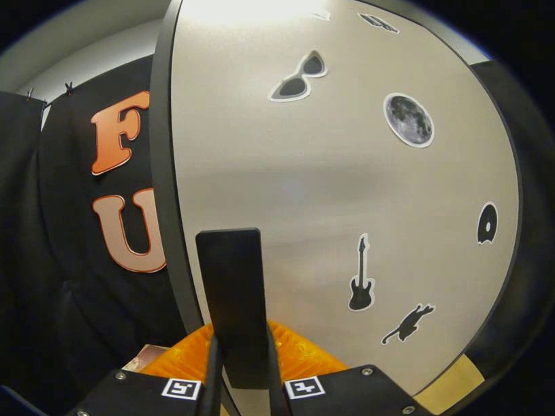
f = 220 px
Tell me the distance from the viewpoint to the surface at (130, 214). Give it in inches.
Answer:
22.6 inches
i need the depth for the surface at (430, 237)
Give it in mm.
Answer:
145 millimeters
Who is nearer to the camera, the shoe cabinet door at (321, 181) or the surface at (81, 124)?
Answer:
the shoe cabinet door at (321, 181)
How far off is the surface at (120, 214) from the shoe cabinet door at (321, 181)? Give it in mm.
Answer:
663 millimeters
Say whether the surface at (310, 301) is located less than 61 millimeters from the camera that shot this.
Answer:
no
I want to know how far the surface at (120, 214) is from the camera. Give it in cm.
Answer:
56.6 centimeters
